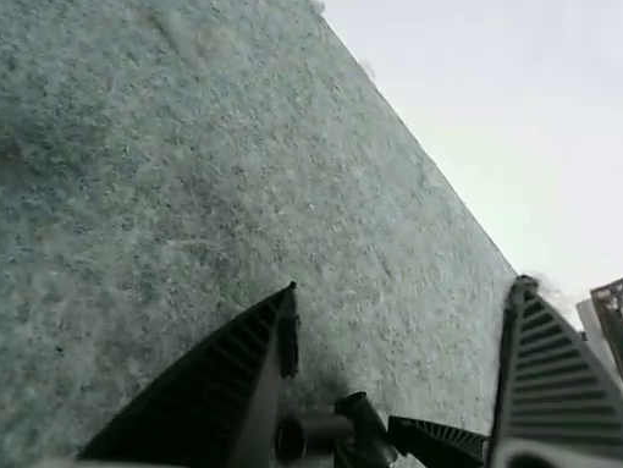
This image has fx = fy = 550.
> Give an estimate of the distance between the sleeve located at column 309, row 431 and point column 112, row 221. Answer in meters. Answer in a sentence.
That's roughly 0.110 meters.
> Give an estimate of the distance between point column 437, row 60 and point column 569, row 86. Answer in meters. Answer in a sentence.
That's roughly 0.098 meters.
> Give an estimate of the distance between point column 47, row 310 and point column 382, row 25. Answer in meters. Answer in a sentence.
That's roughly 0.321 meters.
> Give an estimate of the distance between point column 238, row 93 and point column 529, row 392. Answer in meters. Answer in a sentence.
That's roughly 0.233 meters.
